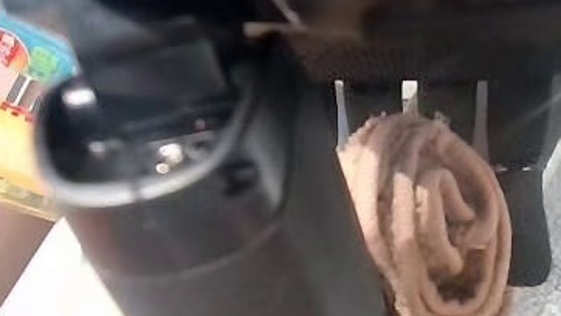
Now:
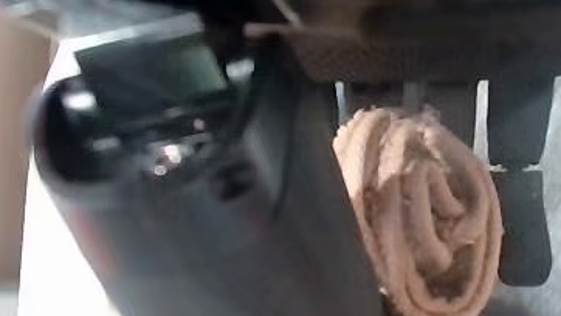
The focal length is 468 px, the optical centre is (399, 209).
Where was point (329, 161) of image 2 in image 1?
on the gripper
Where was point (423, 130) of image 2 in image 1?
moved
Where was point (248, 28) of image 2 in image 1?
on the gripper
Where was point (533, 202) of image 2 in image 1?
on the gripper
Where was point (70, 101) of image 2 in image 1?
on the gripper
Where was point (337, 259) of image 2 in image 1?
on the gripper
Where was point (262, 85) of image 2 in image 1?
on the gripper
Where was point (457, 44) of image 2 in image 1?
on the gripper
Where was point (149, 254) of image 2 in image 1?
on the gripper
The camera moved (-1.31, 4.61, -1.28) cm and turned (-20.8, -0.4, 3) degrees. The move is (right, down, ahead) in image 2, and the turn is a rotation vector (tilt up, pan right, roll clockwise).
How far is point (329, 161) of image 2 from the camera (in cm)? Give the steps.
In image 1: it moves with the camera, so can't triangulate
Depth ~ 7.6 cm
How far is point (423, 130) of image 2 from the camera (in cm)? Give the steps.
In image 1: it moved, so can't triangulate
Depth ~ 10.2 cm
